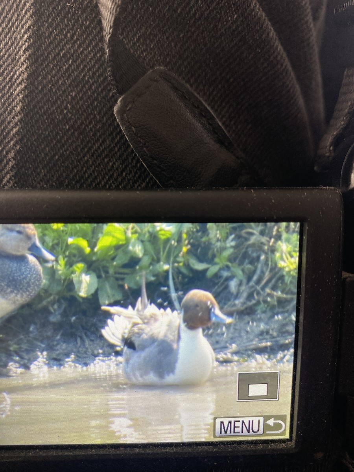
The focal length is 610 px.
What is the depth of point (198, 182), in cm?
13.1
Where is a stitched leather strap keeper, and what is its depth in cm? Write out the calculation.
Position in the image: (179, 135)
Opposite edges: (129, 89), (241, 186)
Span in pixels = sqrt((241 - 129)^2 + (186 - 89)^2) = 148 px
True span ≈ 3.1 cm
Distance from the camera = focal length * true span / span in pixels = 610 * 3.1 / 148 = 12.8 cm
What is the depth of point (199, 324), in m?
0.129
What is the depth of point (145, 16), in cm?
12.5
